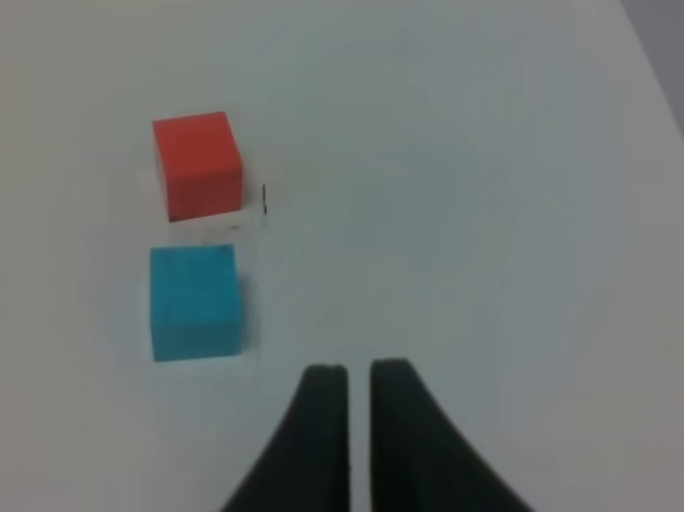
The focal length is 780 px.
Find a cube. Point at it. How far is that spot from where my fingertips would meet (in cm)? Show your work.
Where the fingertips would meet: at (342, 399), depth ≈ 12.0 cm
Cube: at (196, 313), depth ≈ 35.6 cm
Ahead = object depth - fingertip depth = 35.6 - 12.0 = 23.6 cm
Right of the fingertips ≈ -6.1 cm
Down from the fingertips ≈ 1.9 cm
Straight-line distance = sqrt(ahead^2 + right^2 + down^2) = sqrt(23.6^2 + (-6.1)^2 + 1.9^2) = 24.4 cm
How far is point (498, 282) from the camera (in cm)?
43.0
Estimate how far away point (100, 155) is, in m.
0.448
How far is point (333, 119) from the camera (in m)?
0.491
